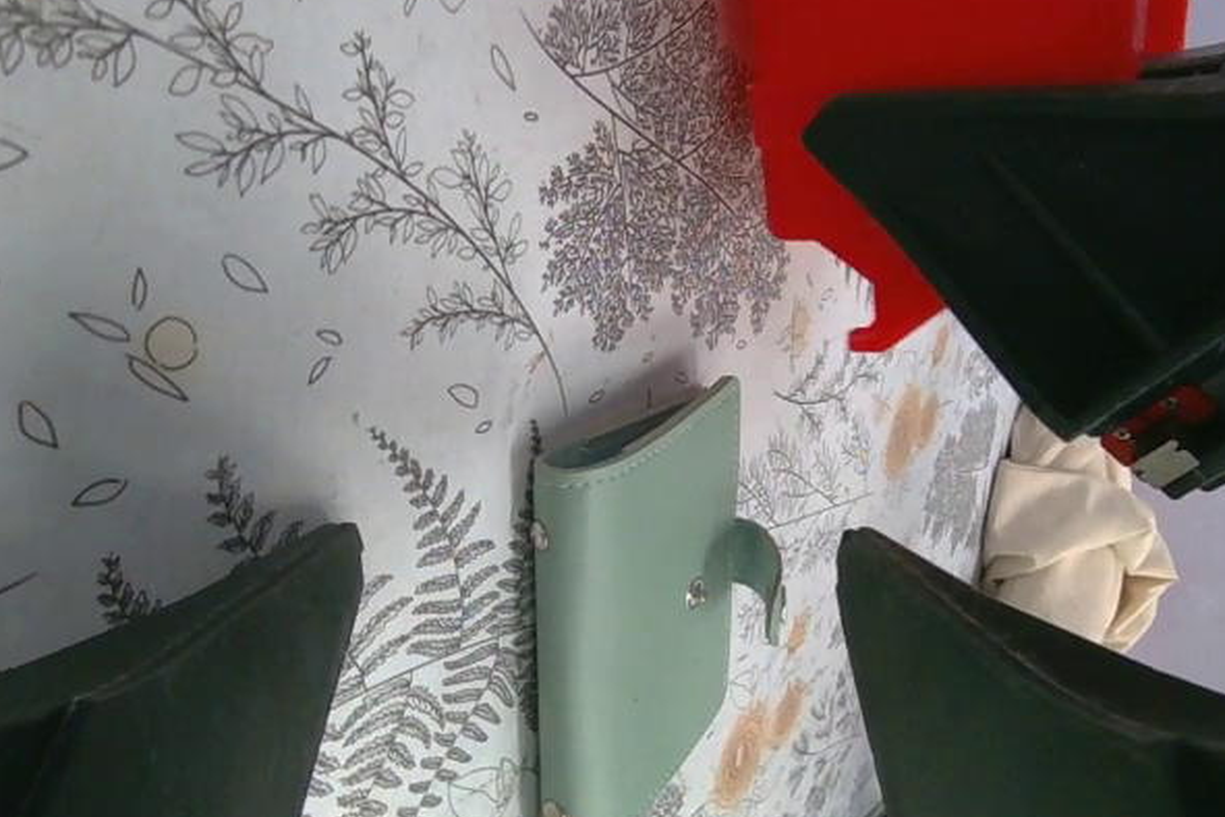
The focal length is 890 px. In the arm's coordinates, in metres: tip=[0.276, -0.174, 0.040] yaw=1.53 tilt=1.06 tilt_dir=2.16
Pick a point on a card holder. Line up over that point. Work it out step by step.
Card holder: pixel (645, 550)
Where the gripper would land: (441, 489)
Gap right in the image ≈ 0.045 m
Gap up in the image ≈ -0.027 m
Image right, in the arm's axes = (cos(yaw), sin(yaw)) = (cos(1.53), sin(1.53)) = (0.041, 0.999)
Image up, in the arm's axes = (-sin(yaw), cos(yaw)) = (-0.999, 0.041)
Move = gap right × image right + gap up × image up = 0.045 × (0.041, 0.999) + (-0.027) × (-0.999, 0.041) = (0.029, 0.044) m
Goal = tip + move = (0.276, -0.174) + (0.029, 0.044) = (0.305, -0.130) m
Length of the move = √(0.029² + 0.044²) = 0.053 m
Lined up already (within 0.02 m)? 0.053 ≥ 0.02, so no
